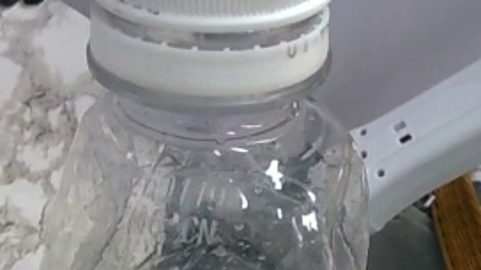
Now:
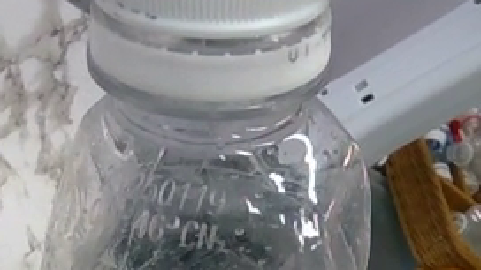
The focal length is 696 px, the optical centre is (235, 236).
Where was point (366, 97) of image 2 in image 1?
[404, 138]
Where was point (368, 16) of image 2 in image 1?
[408, 60]
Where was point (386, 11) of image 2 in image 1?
[425, 54]
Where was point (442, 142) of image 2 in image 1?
out of view
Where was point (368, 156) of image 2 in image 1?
[408, 195]
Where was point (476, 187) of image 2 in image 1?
out of view
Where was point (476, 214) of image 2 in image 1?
out of view
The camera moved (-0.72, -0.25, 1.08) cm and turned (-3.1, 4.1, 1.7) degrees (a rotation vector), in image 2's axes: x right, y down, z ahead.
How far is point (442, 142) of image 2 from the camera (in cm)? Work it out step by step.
Match in image 1: out of view, so can't triangulate
Depth by eye ~ 95.4 cm
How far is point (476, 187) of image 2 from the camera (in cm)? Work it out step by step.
Match in image 1: out of view, so can't triangulate
Depth by eye ~ 100.1 cm
